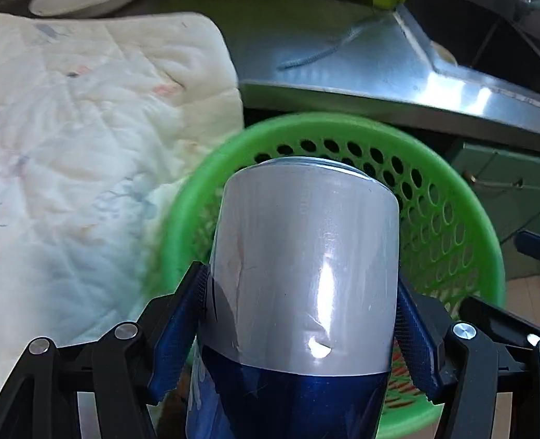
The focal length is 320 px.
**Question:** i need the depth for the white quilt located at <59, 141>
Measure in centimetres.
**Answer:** Around 18.6 centimetres.

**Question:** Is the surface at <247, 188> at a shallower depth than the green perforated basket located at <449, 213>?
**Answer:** Yes

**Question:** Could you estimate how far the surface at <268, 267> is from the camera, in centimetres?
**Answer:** 9.1 centimetres, roughly.

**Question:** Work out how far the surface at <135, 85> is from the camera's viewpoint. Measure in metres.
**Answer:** Maybe 0.218 metres.

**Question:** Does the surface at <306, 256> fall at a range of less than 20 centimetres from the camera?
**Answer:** Yes

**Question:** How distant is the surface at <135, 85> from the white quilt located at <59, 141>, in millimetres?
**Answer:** That's roughly 73 millimetres.

